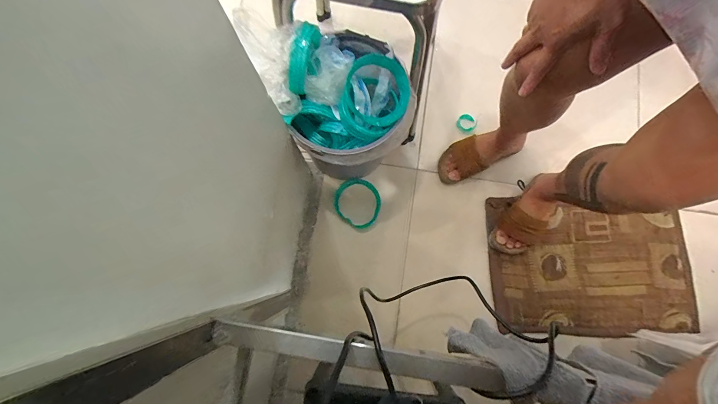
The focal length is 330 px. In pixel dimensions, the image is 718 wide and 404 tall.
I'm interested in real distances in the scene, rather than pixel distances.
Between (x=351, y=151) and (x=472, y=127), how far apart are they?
18.30 inches

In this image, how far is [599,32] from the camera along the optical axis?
1.293ft

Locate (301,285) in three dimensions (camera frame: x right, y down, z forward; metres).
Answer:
(-0.148, 0.213, 0.844)

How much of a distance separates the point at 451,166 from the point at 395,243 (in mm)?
257

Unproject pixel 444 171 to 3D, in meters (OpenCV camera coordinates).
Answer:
(0.230, -0.081, 0.895)

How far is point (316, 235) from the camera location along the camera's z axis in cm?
88.0

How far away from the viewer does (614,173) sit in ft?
1.599

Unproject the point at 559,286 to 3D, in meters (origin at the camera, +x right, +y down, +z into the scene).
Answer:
(0.505, 0.212, 0.833)

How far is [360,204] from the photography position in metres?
1.009

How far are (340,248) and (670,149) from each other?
2.159 ft

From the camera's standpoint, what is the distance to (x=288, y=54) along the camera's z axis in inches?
21.96

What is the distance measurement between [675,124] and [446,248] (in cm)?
52.8

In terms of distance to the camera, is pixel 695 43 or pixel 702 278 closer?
pixel 695 43

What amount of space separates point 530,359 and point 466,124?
692mm

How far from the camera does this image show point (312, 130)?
2.177 ft

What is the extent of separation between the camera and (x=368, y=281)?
0.835 meters

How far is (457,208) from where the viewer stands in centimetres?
88.3

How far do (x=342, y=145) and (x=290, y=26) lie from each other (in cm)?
22.7

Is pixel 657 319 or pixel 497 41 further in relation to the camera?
pixel 497 41

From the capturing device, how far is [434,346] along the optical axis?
0.790 metres

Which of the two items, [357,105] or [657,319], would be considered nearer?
[357,105]

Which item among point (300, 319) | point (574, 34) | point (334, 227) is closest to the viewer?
point (574, 34)

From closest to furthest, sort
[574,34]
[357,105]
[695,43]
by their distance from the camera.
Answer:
1. [695,43]
2. [574,34]
3. [357,105]
